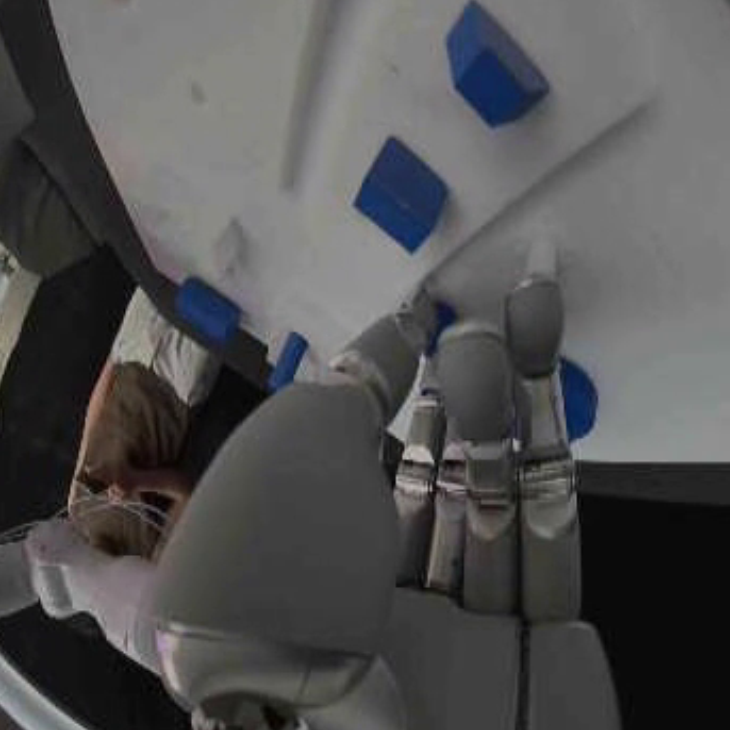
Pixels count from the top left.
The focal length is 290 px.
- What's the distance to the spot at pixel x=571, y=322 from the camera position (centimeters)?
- 9.7 centimetres
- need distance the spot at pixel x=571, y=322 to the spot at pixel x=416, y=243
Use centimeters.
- 6.9 centimetres
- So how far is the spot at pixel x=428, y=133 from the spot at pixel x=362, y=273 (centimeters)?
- 7.1 centimetres
